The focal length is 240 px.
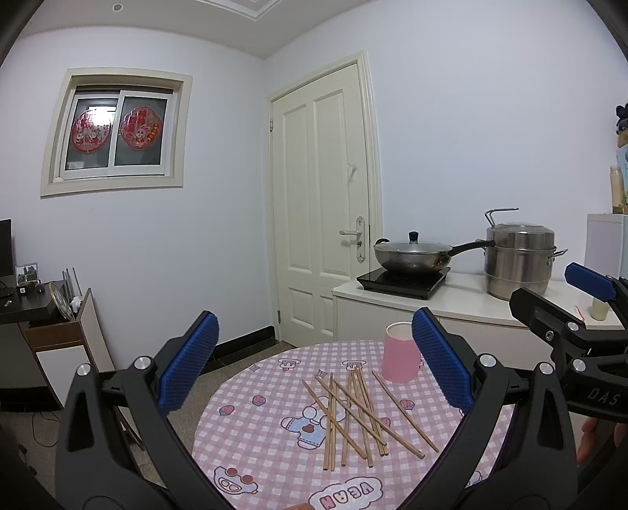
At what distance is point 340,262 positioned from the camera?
4.777ft

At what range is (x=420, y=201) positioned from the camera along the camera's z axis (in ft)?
3.564

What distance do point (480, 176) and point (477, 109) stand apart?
0.329m

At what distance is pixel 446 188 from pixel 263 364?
1019 millimetres

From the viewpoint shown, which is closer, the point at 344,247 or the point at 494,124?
the point at 494,124

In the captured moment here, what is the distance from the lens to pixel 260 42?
1.517 m

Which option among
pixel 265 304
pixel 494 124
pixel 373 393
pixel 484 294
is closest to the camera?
pixel 373 393

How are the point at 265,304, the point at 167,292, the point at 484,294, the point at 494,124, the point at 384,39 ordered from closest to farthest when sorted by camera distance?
the point at 484,294
the point at 494,124
the point at 384,39
the point at 167,292
the point at 265,304

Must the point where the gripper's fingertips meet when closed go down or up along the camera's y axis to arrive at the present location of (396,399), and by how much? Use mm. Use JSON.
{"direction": "down", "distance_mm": 257}

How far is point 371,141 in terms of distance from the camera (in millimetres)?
1212

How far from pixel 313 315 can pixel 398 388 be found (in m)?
1.294

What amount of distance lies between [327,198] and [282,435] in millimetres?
1319

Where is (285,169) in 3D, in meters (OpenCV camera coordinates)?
(-0.218, -0.527, 1.696)

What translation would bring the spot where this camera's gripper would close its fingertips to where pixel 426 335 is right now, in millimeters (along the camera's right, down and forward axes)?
(49, 6, -37)

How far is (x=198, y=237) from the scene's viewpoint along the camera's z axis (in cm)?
150.9

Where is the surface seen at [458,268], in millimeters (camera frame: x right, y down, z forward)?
(660, 120, 990)

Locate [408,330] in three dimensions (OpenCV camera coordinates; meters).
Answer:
(0.197, 0.190, 0.471)

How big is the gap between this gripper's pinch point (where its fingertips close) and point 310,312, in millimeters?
1614

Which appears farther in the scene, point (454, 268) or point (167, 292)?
point (167, 292)

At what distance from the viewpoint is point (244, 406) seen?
1.171 ft

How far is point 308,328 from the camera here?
170.5cm

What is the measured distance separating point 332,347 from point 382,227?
2.632 ft

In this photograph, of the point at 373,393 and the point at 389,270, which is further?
the point at 389,270

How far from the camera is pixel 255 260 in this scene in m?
1.852

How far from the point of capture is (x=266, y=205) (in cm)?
187.2

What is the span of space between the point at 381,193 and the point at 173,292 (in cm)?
141.3

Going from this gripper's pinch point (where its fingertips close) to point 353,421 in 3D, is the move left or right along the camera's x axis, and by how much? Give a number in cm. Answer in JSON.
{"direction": "right", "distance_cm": 6.2}
